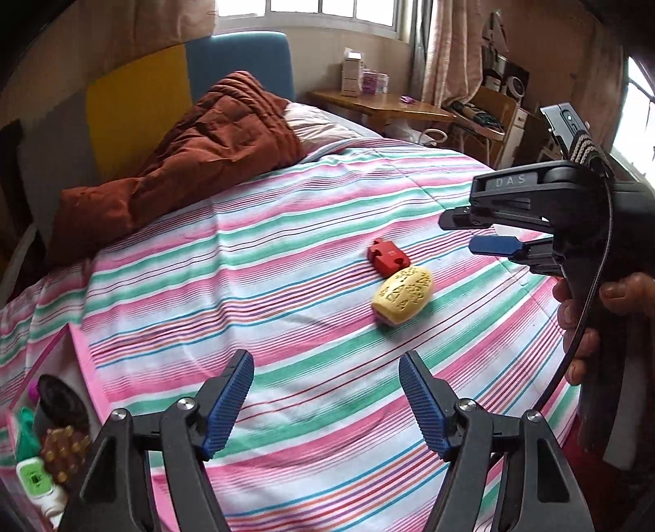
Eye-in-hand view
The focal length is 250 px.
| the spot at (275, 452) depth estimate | 14.2 centimetres |
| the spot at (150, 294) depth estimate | 22.1 centimetres |
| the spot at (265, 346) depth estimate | 19.8 centimetres |
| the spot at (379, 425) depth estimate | 15.9 centimetres |
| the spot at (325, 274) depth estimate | 25.1 centimetres |
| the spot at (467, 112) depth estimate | 108.2 centimetres |
